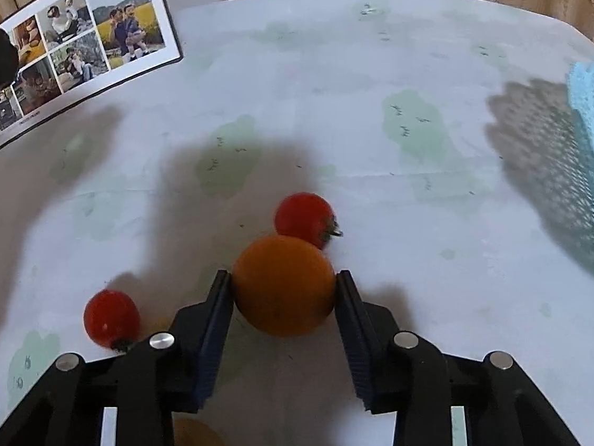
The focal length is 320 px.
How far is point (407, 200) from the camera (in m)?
0.161
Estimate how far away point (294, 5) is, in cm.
34.3
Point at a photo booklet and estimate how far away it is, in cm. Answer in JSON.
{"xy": [98, 30], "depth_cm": 27.8}
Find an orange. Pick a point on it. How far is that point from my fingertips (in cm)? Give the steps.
Where the fingertips would meet: at (283, 288), depth ≈ 12.9 cm
Orange: at (283, 278), depth ≈ 10.6 cm
Forward = object depth - fingertip depth = 10.6 - 12.9 = -2.3 cm
Right of the fingertips ≈ 0.0 cm
Down from the fingertips ≈ -1.0 cm
Straight-line distance = √(forward² + right² + down²) = √((-2.3)² + 0.0² + (-1.0)²) = 2.5 cm
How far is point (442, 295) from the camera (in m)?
0.125
